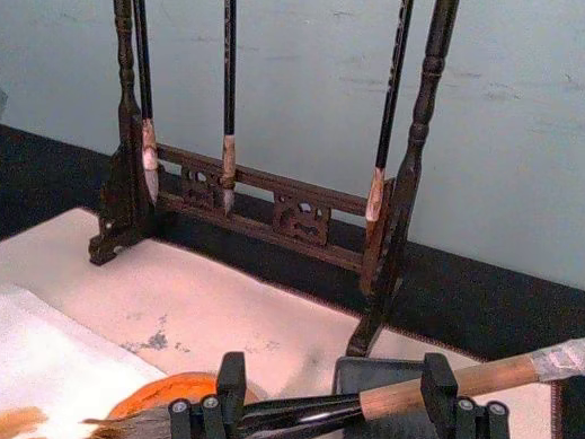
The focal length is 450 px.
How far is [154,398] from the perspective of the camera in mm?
270

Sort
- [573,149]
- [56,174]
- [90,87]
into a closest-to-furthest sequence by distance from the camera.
[573,149], [56,174], [90,87]

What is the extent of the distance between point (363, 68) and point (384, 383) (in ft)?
1.037

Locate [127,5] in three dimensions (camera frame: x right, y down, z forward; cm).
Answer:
(-12.7, -16.6, 35.1)

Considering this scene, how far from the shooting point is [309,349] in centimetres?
32.8

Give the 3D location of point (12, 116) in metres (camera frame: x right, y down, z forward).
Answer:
(-0.460, -0.169, 0.751)

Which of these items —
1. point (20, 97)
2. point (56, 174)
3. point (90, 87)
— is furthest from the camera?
point (20, 97)

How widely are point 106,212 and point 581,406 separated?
0.406 m

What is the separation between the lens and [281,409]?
18.4 centimetres

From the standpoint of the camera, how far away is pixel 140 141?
40.0 centimetres

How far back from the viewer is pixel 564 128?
377 millimetres

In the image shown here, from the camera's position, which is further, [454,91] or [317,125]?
[317,125]

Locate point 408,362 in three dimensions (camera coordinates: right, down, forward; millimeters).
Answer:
(66, 82, 249)

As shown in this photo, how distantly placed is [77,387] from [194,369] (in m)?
0.073

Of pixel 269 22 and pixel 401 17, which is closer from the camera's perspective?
pixel 401 17

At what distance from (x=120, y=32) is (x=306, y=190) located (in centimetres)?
19.7

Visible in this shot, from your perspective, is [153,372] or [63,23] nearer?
[153,372]

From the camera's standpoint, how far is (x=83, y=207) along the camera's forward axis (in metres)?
0.515

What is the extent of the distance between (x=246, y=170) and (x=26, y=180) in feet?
1.229

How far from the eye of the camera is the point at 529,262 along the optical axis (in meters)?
0.437

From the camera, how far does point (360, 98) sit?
1.497 ft

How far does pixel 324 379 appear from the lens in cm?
30.4

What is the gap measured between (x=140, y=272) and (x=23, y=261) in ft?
0.358
